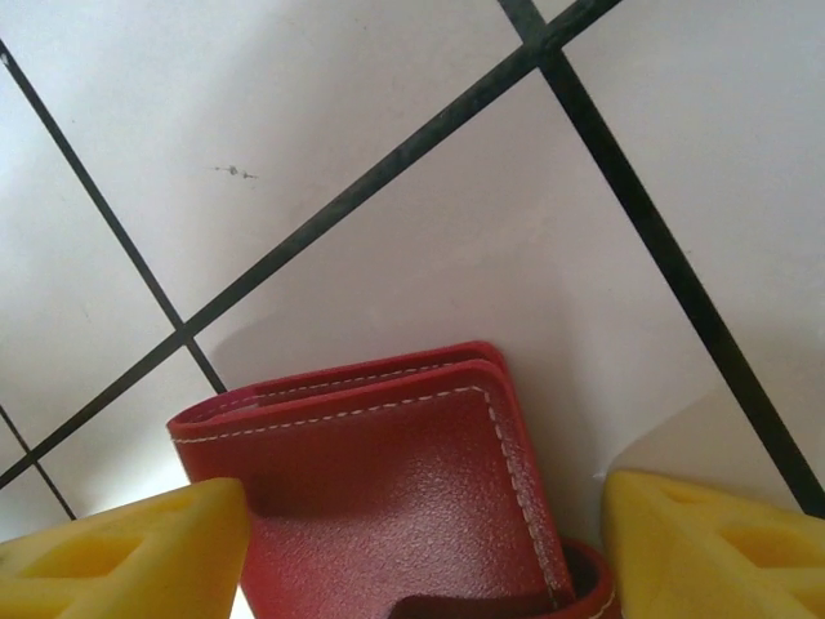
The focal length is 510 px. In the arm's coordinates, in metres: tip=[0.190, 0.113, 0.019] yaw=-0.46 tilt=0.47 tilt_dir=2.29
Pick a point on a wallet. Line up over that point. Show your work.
Wallet: pixel (388, 473)
Spot straight below the gripper: (423, 502)
Error right in the image ≈ -0.003 m
Error up in the image ≈ 0.010 m
Image right, in the arm's axes = (cos(yaw), sin(yaw)) = (cos(-0.46), sin(-0.46)) = (0.896, -0.444)
Image up, in the arm's axes = (-sin(yaw), cos(yaw)) = (0.444, 0.896)
Move = error right * image right + error up * image up = -0.003 * (0.896, -0.444) + 0.010 * (0.444, 0.896) = (0.002, 0.010) m
Goal = tip + move = (0.190, 0.113) + (0.002, 0.010) = (0.192, 0.123) m
Length of the move = sqrt(0.002^2 + 0.010^2) = 0.010 m
Already lined up (within 0.02 m)? 0.010 < 0.02, so yes
